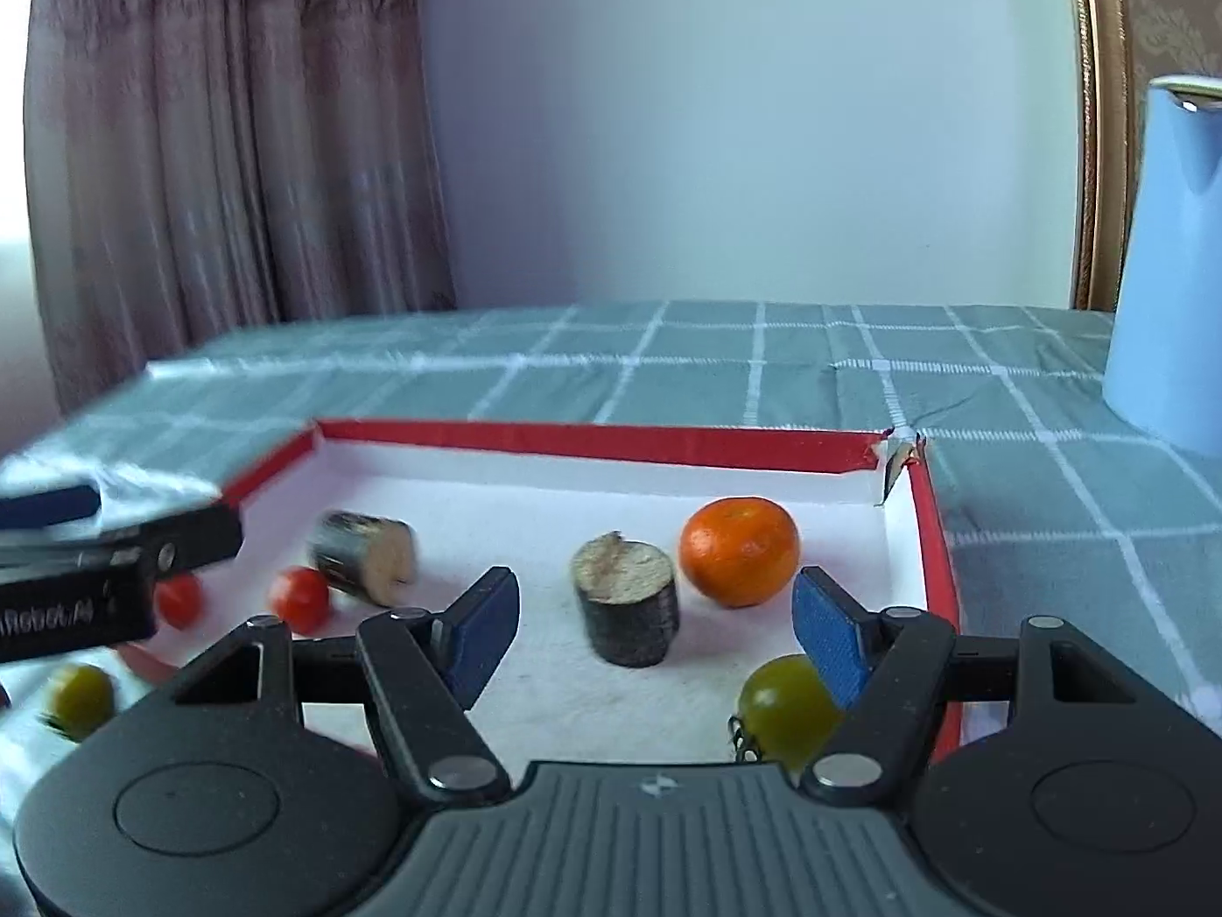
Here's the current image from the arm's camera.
Question: Suppose the camera were aimed squarely at the light blue jug. Which way, left or right, should it pan to center the orange near (739, 549)?
(A) left (B) right
Answer: A

Question: Which has fewer pixel columns between it and the image's left edge: the orange near (739, 549) or the light blue jug?
(A) the orange (B) the light blue jug
Answer: A

